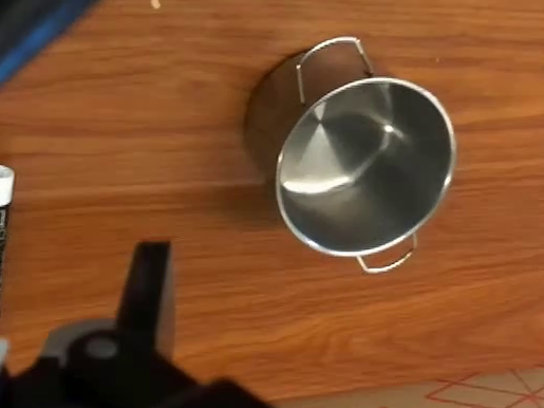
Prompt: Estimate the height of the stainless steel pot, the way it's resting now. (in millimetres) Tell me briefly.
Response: I'd say 67 mm.

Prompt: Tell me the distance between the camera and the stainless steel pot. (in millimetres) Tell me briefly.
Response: The camera is 446 mm from the stainless steel pot.

